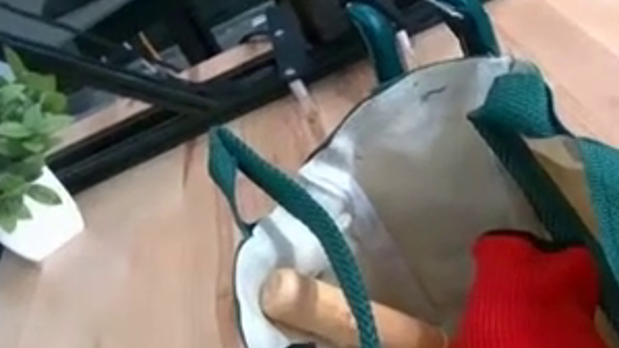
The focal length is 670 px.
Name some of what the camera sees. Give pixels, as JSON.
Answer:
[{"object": "wooden handle", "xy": [348, 320]}]

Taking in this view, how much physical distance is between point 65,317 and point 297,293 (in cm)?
36.8

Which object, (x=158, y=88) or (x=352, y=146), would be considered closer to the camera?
(x=352, y=146)

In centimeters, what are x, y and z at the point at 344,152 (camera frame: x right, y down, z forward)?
(1.5, -0.8, 27.3)

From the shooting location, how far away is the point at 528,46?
53.7 centimetres

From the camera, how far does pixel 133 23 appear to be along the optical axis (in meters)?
0.99

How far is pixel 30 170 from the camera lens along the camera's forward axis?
552mm

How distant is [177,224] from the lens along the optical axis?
55.3cm

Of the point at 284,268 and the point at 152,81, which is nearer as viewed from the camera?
the point at 284,268

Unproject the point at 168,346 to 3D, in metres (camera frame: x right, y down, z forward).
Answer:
(-0.088, 0.111, 0.436)

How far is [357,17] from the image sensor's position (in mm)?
278

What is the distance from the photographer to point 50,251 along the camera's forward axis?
0.60 meters

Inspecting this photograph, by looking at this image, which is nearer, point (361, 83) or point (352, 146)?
point (352, 146)

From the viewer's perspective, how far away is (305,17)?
0.64 m

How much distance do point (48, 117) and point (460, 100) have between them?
402mm

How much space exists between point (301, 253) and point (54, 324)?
361 mm

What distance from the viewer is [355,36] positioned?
64.5 centimetres

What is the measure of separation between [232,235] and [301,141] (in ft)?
0.37
